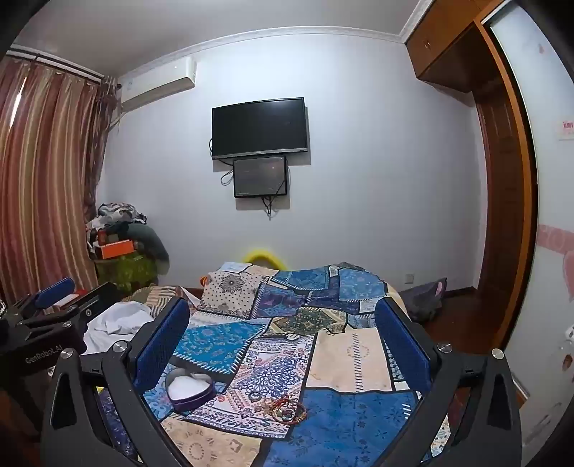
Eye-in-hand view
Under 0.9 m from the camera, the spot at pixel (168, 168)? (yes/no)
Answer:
no
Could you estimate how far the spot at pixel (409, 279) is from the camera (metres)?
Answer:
Approximately 1.65 m.
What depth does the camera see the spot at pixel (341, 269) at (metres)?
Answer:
Roughly 1.00 m.
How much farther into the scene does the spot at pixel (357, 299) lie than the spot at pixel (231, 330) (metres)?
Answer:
0.22 m, approximately.
